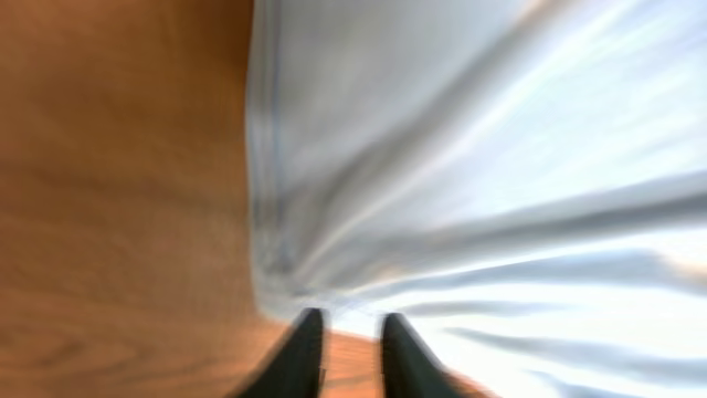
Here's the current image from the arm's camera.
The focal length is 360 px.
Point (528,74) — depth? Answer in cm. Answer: Roughly 14 centimetres
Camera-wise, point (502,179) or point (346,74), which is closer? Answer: Point (346,74)
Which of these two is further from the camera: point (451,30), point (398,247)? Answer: Point (398,247)
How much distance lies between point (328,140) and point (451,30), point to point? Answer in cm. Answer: Roughly 6 centimetres
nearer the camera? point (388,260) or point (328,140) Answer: Point (328,140)
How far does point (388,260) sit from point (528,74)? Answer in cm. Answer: Roughly 10 centimetres
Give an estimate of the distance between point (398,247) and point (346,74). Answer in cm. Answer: Roughly 8 centimetres
